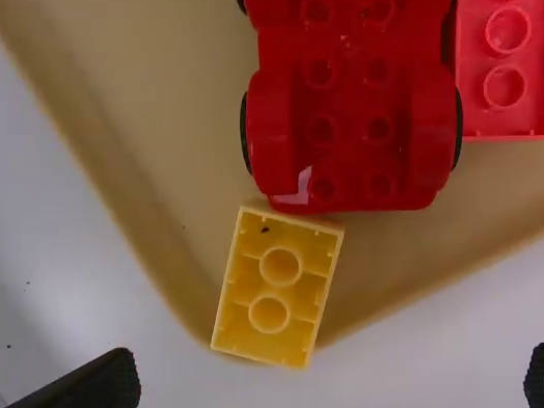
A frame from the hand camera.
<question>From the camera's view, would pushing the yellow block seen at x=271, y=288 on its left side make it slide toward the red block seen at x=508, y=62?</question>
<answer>yes</answer>
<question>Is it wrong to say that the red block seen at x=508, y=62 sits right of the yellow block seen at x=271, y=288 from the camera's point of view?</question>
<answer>no</answer>
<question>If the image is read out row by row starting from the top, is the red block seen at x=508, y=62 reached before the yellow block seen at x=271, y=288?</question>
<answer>yes</answer>
